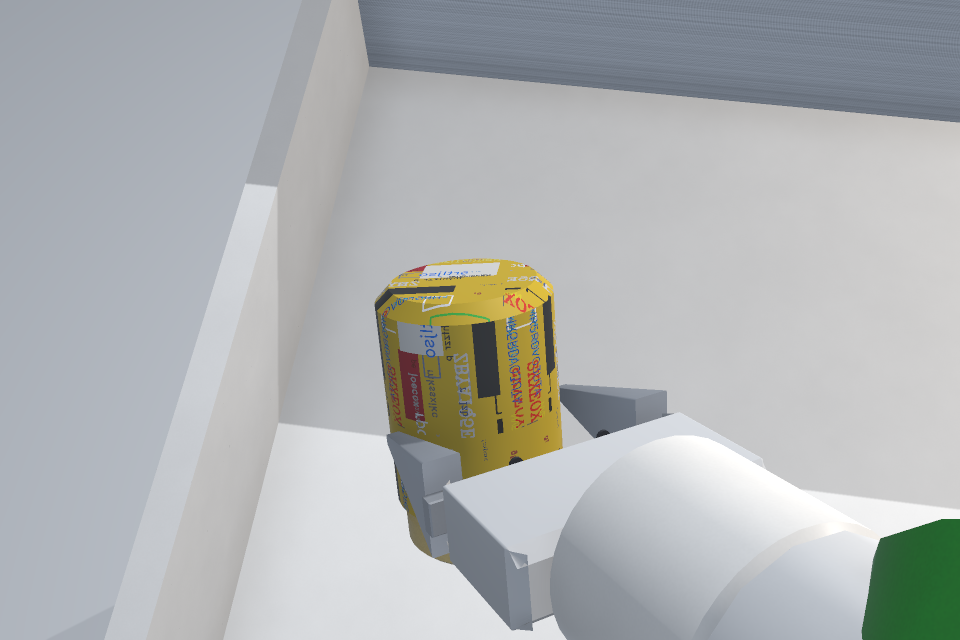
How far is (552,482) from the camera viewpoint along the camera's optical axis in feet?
0.989

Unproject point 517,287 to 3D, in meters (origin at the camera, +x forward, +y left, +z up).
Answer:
(0.358, -0.014, 0.012)

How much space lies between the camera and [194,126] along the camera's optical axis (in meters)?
1.975

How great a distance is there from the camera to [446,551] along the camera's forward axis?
325 millimetres

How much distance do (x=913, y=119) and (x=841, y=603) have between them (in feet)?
2.142

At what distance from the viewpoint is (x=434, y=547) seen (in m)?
0.323

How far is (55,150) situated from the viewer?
1954mm

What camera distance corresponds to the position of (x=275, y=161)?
23.64 inches

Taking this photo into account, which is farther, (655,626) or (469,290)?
(469,290)

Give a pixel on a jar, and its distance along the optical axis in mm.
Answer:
(471, 364), 347 mm

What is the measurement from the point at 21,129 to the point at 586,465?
1977 mm

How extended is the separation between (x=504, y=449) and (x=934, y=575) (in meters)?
0.195

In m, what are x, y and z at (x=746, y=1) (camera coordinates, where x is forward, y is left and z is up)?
(0.683, -0.186, 0.223)

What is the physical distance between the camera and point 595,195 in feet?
2.408

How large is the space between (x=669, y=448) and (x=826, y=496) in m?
0.400

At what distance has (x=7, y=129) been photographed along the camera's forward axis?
198.1cm

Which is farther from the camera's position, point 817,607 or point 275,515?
point 275,515
